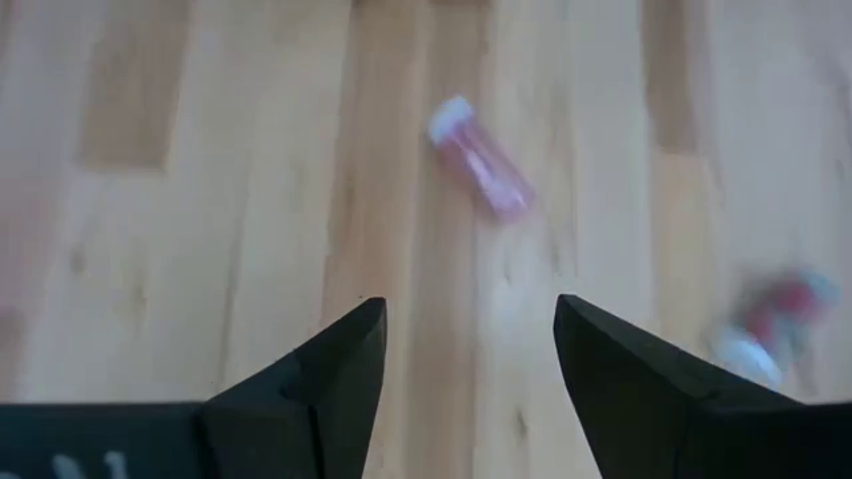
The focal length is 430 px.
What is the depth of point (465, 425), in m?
0.210
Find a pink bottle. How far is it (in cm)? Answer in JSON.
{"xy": [474, 159], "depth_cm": 23.2}
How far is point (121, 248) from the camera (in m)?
0.211
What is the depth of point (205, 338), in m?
0.208
